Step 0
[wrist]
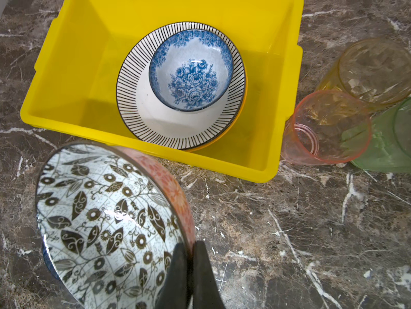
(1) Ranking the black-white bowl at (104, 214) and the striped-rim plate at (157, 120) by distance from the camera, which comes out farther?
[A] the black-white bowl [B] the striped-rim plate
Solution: B
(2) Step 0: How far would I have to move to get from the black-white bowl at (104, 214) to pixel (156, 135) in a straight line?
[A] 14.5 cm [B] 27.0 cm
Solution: A
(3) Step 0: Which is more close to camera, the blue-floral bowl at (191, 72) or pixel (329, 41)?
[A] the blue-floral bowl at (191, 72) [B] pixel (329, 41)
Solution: A
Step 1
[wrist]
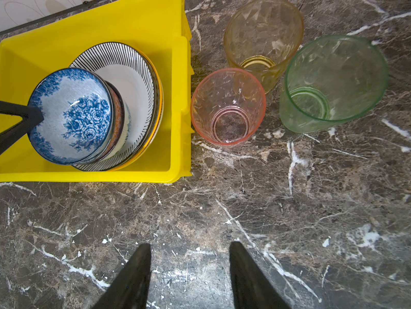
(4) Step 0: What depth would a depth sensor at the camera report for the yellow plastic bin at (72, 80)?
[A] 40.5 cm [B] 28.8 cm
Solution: B
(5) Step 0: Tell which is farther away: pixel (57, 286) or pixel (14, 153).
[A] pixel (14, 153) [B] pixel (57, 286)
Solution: A
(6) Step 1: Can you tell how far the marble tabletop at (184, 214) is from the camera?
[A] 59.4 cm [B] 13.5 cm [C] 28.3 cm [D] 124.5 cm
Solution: C
